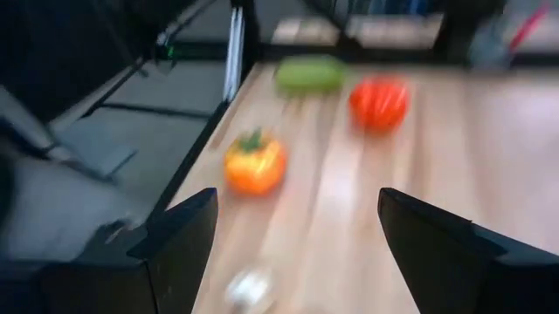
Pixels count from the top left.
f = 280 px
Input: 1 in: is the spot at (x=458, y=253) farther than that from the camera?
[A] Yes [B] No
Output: A
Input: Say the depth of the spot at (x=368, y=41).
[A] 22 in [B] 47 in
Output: A
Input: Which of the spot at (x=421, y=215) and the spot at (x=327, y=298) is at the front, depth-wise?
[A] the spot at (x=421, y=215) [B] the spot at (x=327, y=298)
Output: A
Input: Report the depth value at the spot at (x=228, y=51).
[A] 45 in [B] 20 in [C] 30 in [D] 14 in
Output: B
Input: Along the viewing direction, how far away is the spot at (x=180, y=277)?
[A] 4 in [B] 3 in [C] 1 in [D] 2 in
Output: B
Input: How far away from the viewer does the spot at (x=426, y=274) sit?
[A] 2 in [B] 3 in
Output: B
